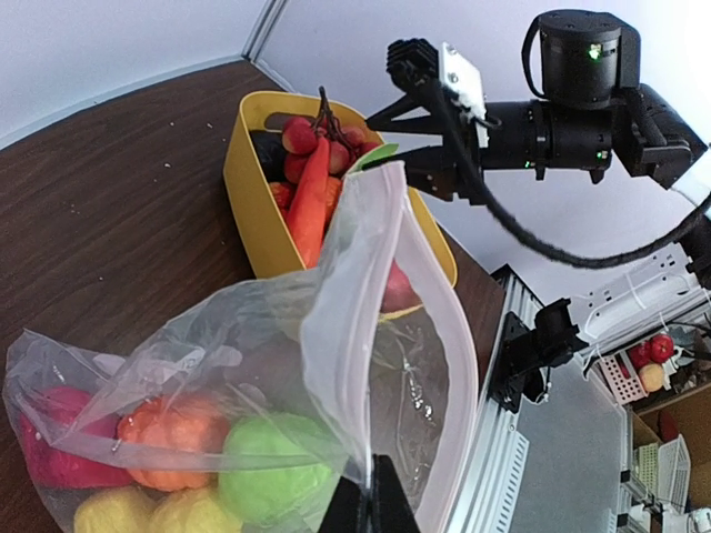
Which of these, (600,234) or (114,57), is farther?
(600,234)

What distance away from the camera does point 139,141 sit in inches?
16.19

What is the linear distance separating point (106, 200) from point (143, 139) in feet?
0.385

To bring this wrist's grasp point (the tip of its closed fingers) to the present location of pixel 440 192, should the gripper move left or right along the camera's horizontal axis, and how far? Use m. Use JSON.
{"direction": "right", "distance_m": 0.061}

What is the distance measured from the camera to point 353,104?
667 mm

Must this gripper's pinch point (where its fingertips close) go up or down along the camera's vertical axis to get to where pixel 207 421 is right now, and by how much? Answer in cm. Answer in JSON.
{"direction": "down", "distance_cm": 4.6}

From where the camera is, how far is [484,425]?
1.629ft

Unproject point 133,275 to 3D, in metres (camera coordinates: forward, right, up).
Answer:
(0.334, -0.237, 0.002)

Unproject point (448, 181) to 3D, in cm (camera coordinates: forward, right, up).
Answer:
(28.1, 6.5, 7.5)

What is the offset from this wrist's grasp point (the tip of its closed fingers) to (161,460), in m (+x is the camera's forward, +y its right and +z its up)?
(0.119, -0.142, -0.073)

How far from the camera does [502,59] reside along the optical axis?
0.515m

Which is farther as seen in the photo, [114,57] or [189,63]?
[189,63]

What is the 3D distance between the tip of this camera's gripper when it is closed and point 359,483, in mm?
19

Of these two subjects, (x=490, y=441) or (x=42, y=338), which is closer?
(x=42, y=338)

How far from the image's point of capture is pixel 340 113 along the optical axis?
493 mm

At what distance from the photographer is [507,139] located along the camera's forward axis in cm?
25.6

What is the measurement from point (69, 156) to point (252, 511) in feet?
1.443

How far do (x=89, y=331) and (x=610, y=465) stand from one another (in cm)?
94.9

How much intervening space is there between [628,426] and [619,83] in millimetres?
922

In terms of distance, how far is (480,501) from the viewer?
0.424 meters

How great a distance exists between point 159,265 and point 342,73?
0.501 m

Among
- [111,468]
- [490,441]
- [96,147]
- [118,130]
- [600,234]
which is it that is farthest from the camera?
[600,234]

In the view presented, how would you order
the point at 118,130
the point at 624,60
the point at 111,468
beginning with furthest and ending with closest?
1. the point at 118,130
2. the point at 111,468
3. the point at 624,60

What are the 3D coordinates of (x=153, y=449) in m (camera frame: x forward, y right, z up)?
(0.217, -0.149, -0.121)

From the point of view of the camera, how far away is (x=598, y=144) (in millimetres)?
234

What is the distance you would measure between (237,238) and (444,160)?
0.273 meters

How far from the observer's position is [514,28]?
47.5 centimetres
